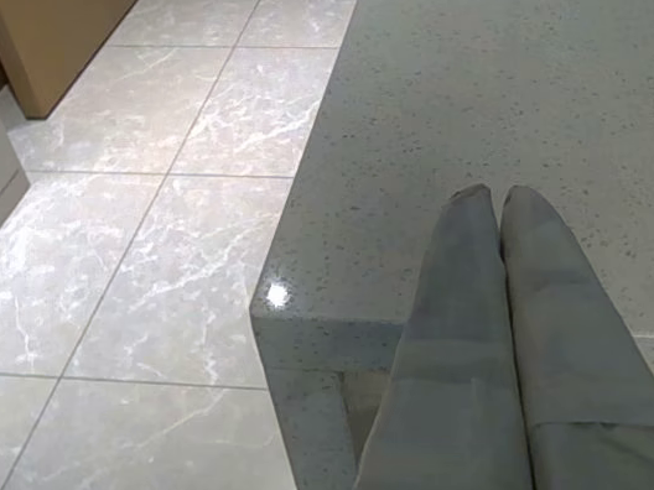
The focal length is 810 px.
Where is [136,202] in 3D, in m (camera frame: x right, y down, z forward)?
(-0.387, -0.087, 1.716)

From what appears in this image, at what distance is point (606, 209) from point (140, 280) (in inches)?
47.61

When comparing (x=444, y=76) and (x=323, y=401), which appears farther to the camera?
(x=444, y=76)

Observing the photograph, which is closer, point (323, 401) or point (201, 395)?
point (323, 401)

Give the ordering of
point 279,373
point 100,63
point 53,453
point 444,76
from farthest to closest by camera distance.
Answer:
point 100,63
point 53,453
point 444,76
point 279,373

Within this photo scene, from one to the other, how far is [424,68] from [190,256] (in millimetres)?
1085

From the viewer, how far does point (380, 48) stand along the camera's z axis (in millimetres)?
554

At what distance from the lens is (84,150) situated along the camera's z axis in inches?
74.63

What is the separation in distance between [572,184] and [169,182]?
1420mm

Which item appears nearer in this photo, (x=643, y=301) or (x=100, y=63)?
(x=643, y=301)

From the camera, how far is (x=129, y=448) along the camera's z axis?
1.220 meters

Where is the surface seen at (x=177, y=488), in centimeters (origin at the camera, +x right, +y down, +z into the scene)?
(-20.8, 34.6, 115.8)

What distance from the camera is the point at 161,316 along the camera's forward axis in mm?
1434

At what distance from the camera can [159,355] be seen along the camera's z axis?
4.457 feet

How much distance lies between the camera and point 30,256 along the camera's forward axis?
160.5cm

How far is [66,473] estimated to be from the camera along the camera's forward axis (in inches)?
47.15

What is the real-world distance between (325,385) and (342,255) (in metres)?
0.065

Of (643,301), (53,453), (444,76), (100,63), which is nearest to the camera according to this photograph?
(643,301)

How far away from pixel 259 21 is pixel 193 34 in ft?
0.625

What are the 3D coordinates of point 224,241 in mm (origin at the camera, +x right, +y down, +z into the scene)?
(-192, -5, 1580)

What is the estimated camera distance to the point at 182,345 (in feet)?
4.488

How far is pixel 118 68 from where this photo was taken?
220.6 cm

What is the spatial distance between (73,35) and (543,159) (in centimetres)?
193.1
